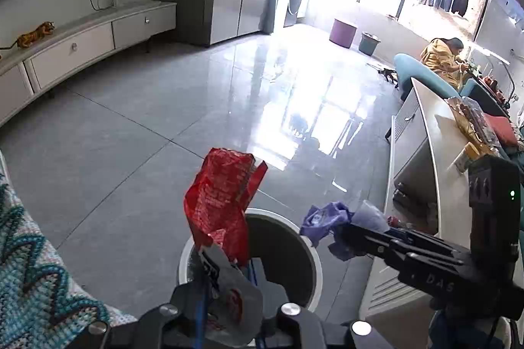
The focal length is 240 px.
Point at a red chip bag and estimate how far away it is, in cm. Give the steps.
Location: (224, 186)
Edges: (184, 197), (245, 209)
Size in pixels = √((245 - 184)² + (209 - 197)²) = 62 px
True size ≈ 3.4 cm
Distance from the camera = focal length · true size / size in pixels = 240 · 3.4 / 62 = 13.2 cm
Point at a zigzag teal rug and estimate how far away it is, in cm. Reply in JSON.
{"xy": [48, 317], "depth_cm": 12.1}
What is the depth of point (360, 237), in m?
0.16
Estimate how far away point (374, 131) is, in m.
1.17
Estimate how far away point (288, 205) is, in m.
0.79
